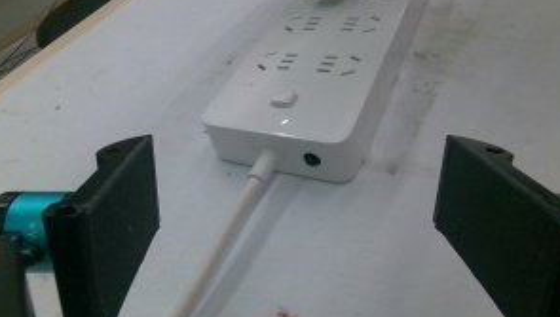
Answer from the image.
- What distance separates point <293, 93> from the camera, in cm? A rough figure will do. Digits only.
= 22
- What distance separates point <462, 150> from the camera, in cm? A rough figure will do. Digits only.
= 10
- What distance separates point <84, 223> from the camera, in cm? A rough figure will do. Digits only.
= 7
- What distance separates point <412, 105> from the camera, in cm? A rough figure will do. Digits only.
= 24
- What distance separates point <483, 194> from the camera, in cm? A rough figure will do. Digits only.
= 9
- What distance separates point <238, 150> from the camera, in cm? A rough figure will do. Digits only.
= 23
